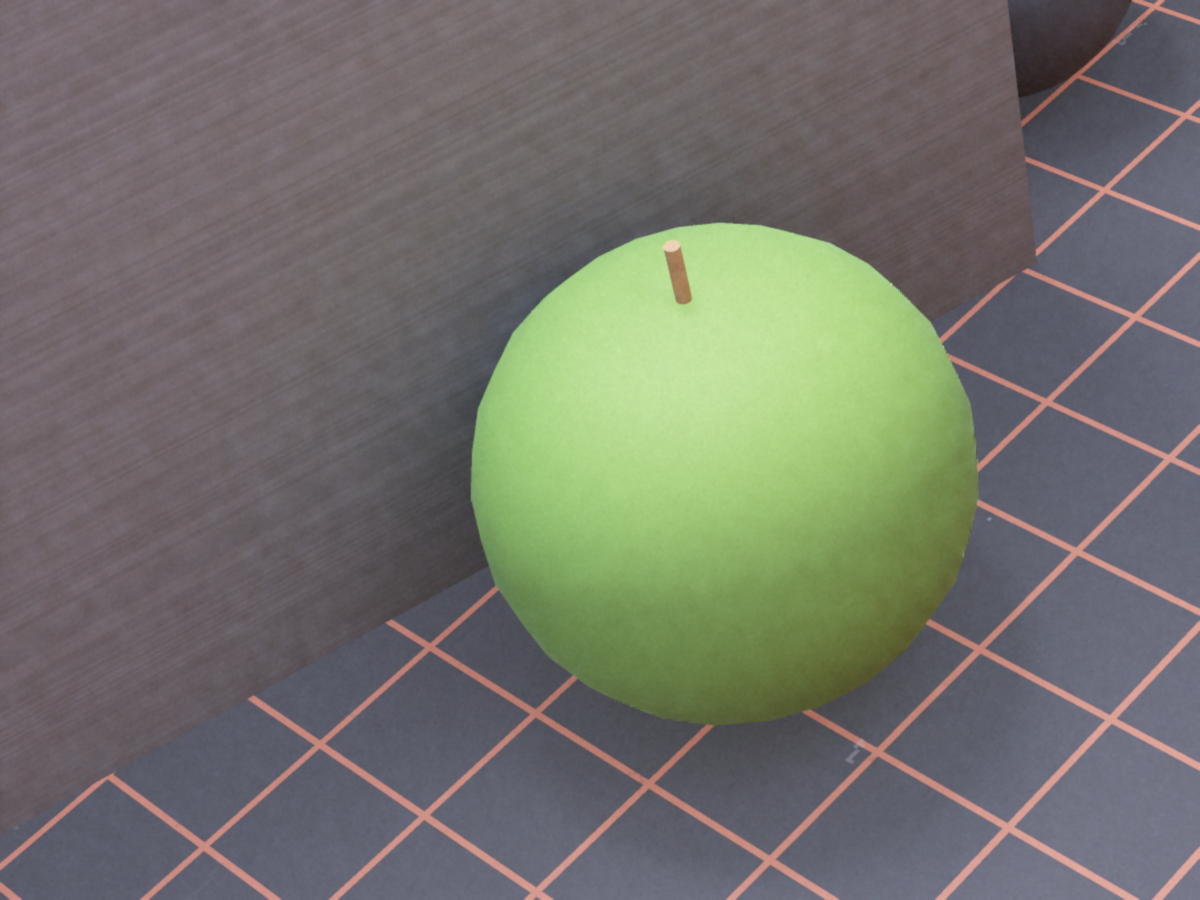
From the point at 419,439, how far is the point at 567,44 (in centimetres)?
7.1

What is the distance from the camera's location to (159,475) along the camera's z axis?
431 mm

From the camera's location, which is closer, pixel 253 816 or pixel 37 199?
pixel 37 199

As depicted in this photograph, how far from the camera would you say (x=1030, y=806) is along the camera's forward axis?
1.375 feet

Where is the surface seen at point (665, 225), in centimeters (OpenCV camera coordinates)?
(1.1, -3.7, 45.6)

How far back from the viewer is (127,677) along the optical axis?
17.74 inches

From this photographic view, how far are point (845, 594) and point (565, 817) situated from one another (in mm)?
65

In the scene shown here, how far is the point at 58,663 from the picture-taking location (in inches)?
17.39

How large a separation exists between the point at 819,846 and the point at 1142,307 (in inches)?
5.02

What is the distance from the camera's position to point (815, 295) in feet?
1.336

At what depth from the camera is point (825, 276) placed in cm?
41.2

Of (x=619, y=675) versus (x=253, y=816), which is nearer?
(x=619, y=675)

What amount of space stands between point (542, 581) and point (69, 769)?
96mm

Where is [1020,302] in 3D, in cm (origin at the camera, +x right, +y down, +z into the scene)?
(7.5, -2.6, 50.0)

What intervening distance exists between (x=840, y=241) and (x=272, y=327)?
10.6cm

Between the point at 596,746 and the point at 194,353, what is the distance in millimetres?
89

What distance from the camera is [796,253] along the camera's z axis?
0.416 m

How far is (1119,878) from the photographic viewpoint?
407mm

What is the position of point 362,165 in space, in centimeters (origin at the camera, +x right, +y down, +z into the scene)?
(-3.6, -4.3, 41.9)

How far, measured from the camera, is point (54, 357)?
40.9 cm
